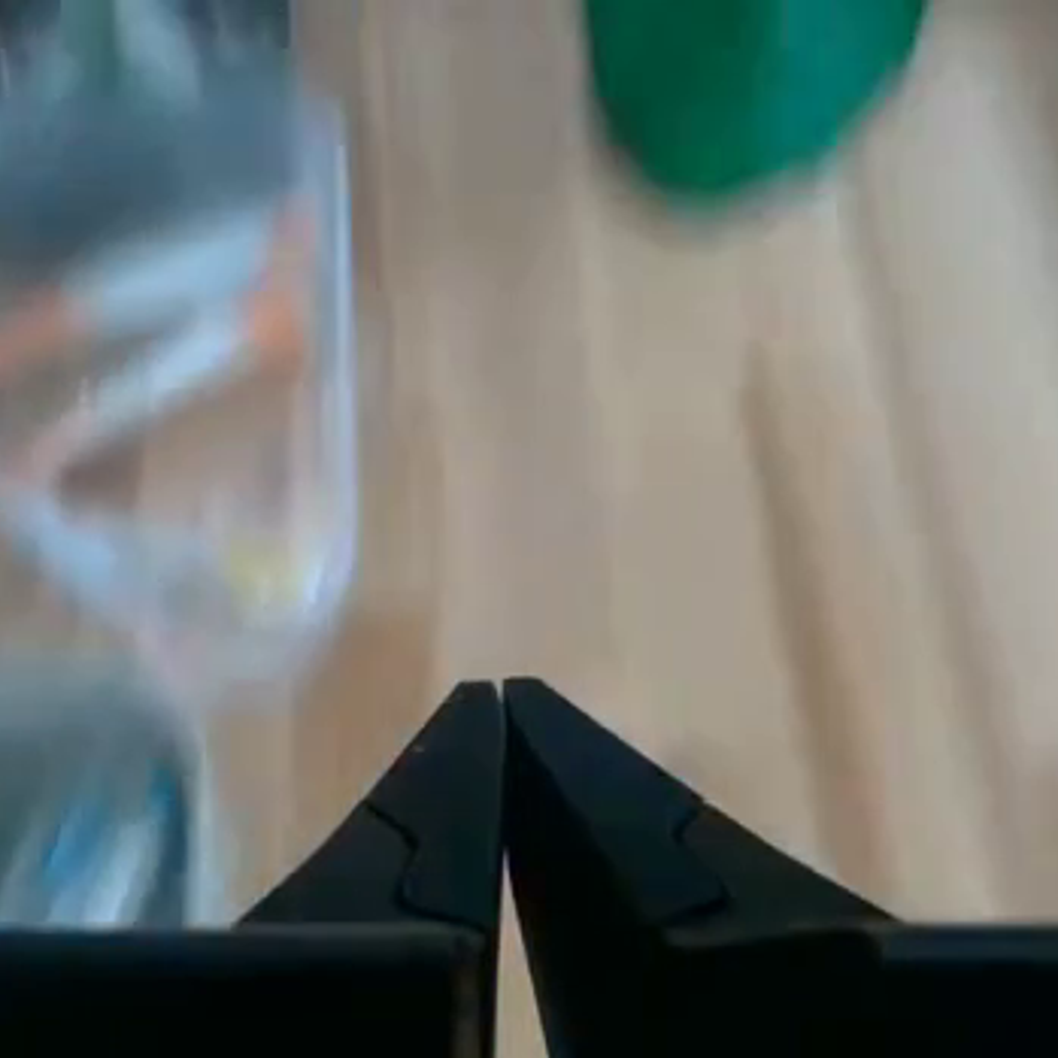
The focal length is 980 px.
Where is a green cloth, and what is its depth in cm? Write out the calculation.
Location: (741, 80)
Endpoints: (601, 98), (871, 98)
Span in pixels = 871 - 601 = 270 px
Real span ≈ 8.9 cm
Depth = focal length * real span / span in pixels = 980 * 8.9 / 270 = 32.3 cm
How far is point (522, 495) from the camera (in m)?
0.283
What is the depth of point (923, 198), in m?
0.318
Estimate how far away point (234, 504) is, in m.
0.281
